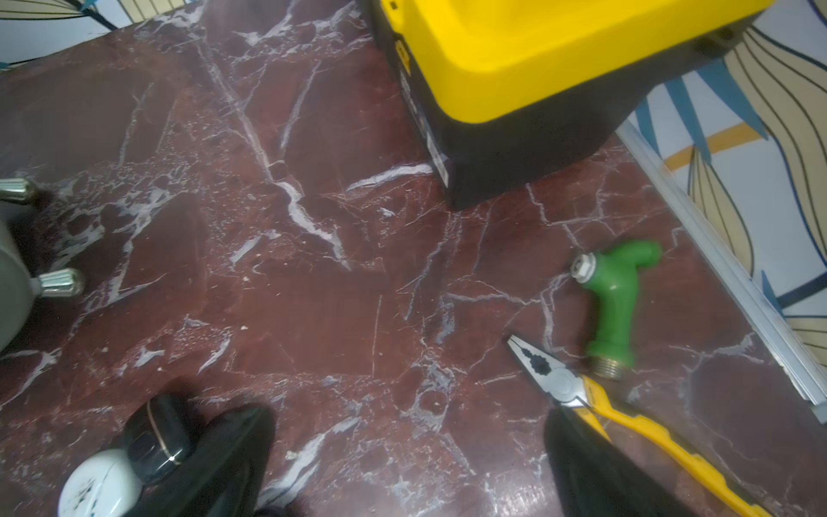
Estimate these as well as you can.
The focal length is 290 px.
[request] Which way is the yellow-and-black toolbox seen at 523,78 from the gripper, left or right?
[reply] Right.
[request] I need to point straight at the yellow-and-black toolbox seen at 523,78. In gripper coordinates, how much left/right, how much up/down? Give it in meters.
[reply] Right 0.046m; up 0.095m.
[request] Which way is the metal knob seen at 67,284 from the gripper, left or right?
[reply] Left.
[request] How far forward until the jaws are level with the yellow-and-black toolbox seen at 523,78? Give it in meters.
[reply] 0.072m.
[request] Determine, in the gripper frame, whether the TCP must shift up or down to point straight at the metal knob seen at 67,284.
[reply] Down.
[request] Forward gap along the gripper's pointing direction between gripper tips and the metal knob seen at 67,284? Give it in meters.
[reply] 0.151m.
